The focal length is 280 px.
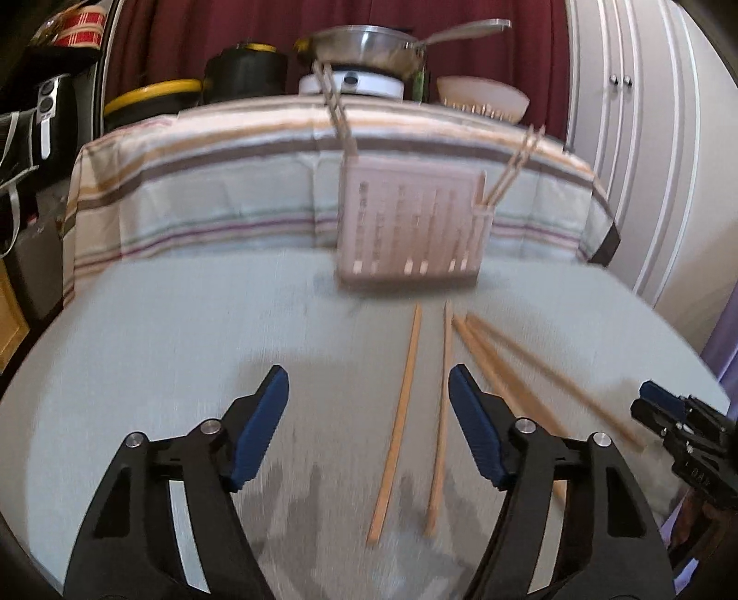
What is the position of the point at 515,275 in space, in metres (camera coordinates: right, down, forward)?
(0.221, -0.035, 0.390)

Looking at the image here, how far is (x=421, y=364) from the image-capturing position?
23.0 centimetres

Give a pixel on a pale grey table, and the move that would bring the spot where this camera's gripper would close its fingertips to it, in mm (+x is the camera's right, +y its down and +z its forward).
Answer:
(184, 333), offset (-178, -2, 101)

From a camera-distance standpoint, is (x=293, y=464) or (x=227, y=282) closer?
(x=293, y=464)

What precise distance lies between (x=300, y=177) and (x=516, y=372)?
417mm

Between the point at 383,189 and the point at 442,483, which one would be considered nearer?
the point at 442,483

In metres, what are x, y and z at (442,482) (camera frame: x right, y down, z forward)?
(0.045, 0.111, 0.143)

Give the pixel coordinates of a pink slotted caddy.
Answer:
(410,230)

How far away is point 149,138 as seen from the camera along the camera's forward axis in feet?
1.14

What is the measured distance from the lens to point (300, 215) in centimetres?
46.7

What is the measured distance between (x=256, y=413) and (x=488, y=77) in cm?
120.1

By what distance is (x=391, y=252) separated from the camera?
0.30 m

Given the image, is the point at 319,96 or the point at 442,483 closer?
the point at 442,483

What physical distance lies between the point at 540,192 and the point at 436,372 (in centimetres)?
48.7

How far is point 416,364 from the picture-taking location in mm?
230

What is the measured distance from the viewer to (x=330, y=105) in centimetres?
20.4

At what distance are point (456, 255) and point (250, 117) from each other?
0.41m

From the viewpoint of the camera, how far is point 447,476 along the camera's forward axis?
146 millimetres

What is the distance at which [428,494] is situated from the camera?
0.448 ft
